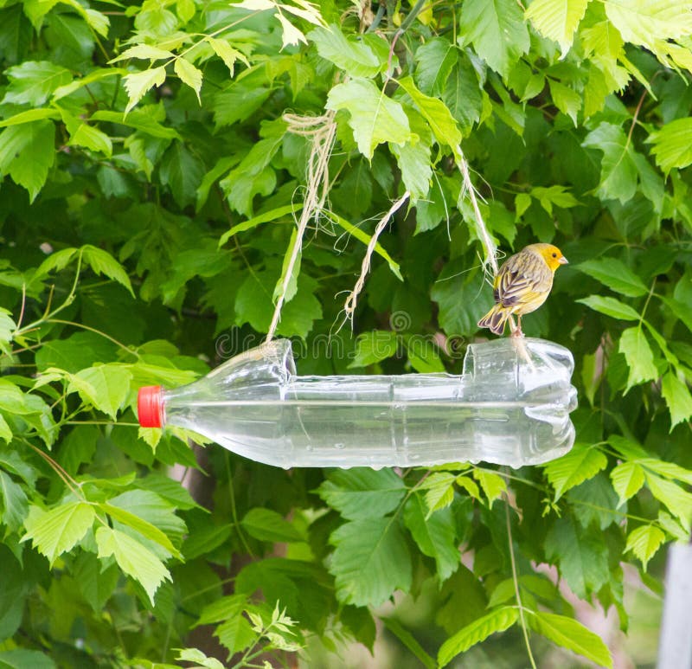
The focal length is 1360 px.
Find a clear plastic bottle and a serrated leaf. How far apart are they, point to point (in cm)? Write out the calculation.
Clear plastic bottle: pixel (381, 411), depth ≈ 105.4 cm
Serrated leaf: pixel (362, 492), depth ≈ 126.8 cm
Gap across the image ≈ 8.8 cm
Depth gap = 126.8 - 105.4 = 21.4 cm
Distance = √(gap across the image² + depth gap²) = √(8.8² + 21.4²) = 23.1 cm
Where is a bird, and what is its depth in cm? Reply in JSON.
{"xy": [522, 286], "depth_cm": 92.1}
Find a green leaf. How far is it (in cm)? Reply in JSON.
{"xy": [137, 123], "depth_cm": 113.8}
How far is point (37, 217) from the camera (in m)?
1.33
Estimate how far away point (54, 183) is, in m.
1.30
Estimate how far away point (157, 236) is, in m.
1.30
